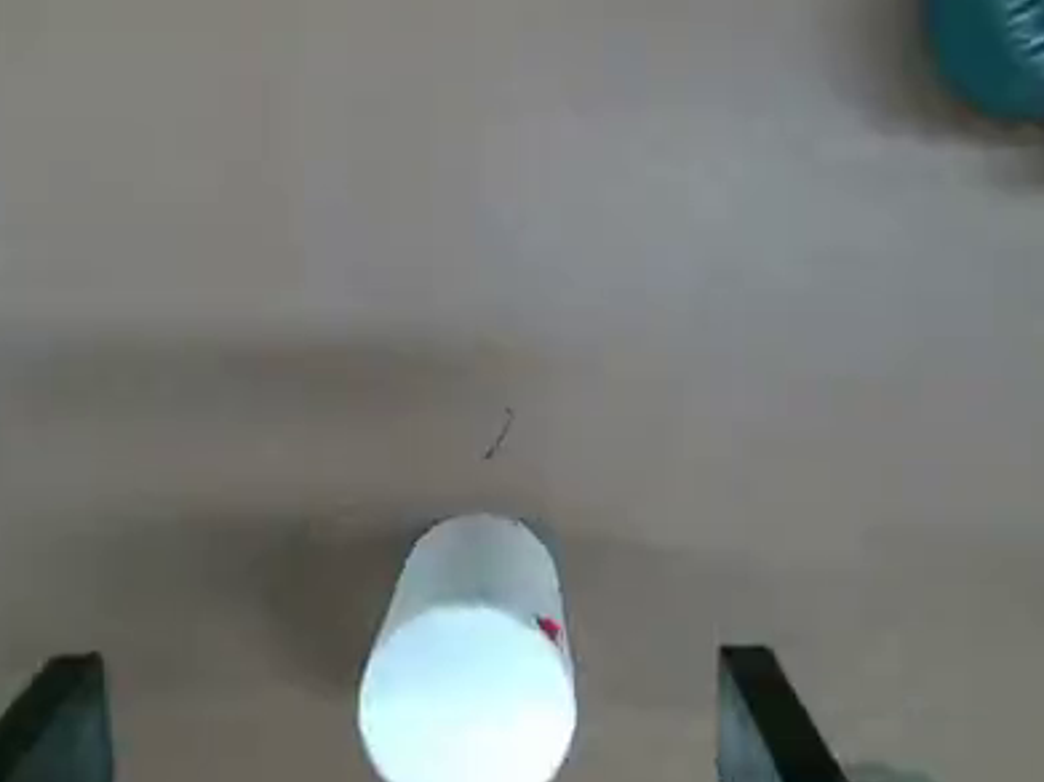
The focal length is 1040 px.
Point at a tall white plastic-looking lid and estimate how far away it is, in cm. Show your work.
Position in the image: (468, 711)
Endpoints: (364, 665), (572, 665)
Apparent span = 572 - 364 = 208 px
Actual span ≈ 5.6 cm
Distance = focal length * actual span / apparent span = 1040 * 5.6 / 208 = 28.0 cm
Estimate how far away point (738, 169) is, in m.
0.38
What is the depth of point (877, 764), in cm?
37.7
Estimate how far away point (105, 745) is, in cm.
14.0
